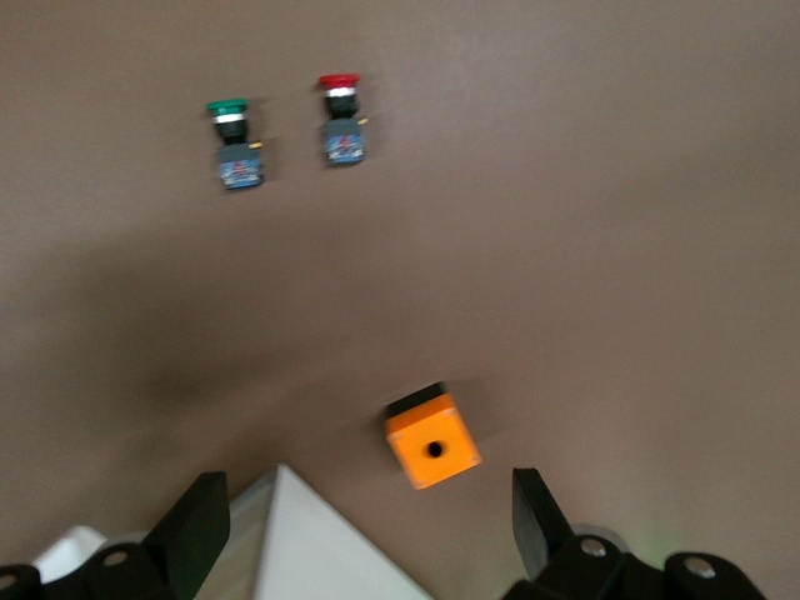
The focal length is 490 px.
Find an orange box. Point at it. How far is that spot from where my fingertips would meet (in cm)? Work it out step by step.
Where the fingertips would meet: pixel (371, 478), depth ≈ 16.4 cm
Orange box: pixel (429, 438), depth ≈ 50.6 cm
Ahead = object depth − fingertip depth = 50.6 − 16.4 = 34.2 cm
Right of the fingertips ≈ 3.8 cm
Down from the fingertips ≈ 8.3 cm
Straight-line distance = √(ahead² + right² + down²) = √(34.2² + 3.8² + 8.3²) = 35.4 cm
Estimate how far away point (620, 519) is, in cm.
64.4
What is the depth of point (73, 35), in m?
0.42
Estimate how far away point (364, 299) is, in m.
0.52
